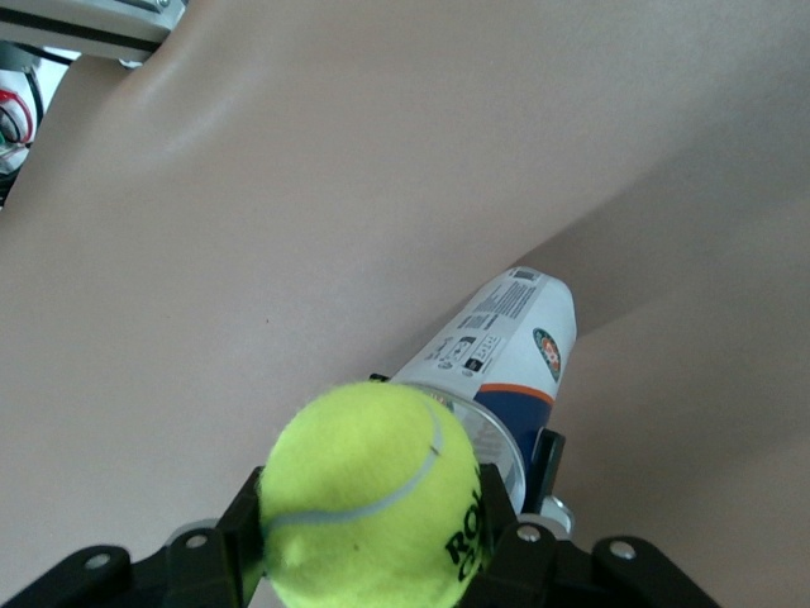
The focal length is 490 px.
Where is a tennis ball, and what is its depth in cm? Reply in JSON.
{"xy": [370, 484], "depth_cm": 11.4}
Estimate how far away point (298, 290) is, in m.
0.430
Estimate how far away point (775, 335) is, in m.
0.325
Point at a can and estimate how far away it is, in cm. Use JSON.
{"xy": [496, 361], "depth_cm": 21.7}
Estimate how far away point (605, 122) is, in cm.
31.7
